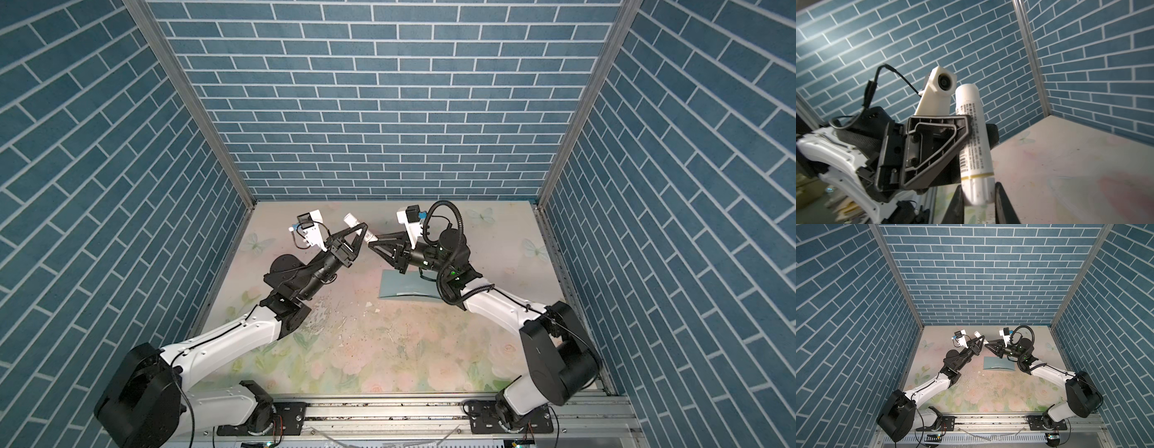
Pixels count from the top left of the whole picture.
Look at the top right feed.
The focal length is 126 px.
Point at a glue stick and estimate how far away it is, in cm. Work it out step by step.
Location: (974, 135)
Opposite edges: (965, 83), (981, 205)
Span in the image = √((981 - 965)² + (205 - 83)²) = 123 px
Actual span ≈ 9.3 cm
Distance = focal length · actual span / span in the image = 126 · 9.3 / 123 = 9.5 cm
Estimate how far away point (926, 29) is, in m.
0.555
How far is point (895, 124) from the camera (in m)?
0.141
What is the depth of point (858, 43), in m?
0.517
